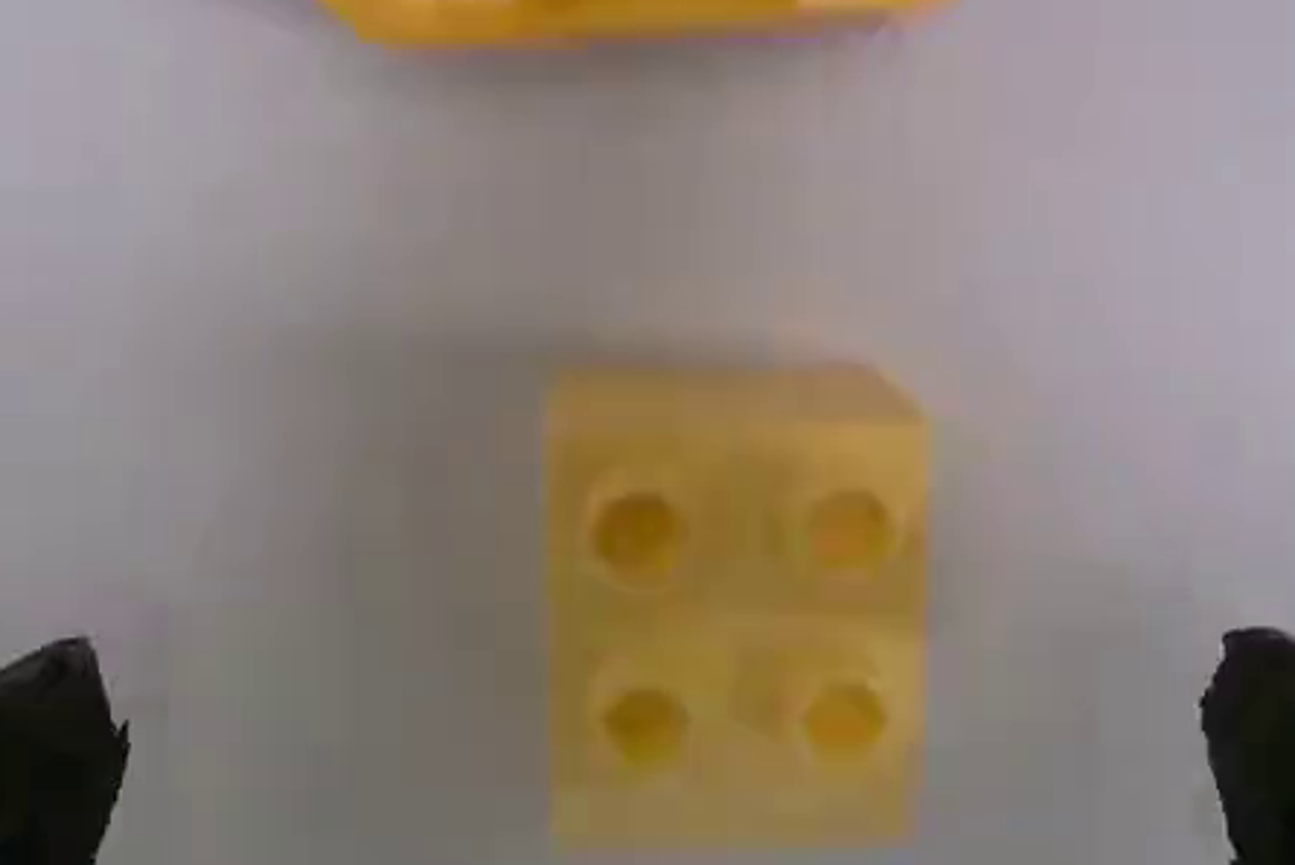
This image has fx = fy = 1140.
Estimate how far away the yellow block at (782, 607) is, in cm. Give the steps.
Real span ~ 3.1 cm
Edges: (548, 607), (923, 607)
Span in the image = 923 - 548 = 375 px
Depth = focal length * real span / span in the image = 1140 * 3.1 / 375 = 9.4 cm
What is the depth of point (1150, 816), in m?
0.122
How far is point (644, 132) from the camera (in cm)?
10.7
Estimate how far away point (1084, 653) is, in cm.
11.9
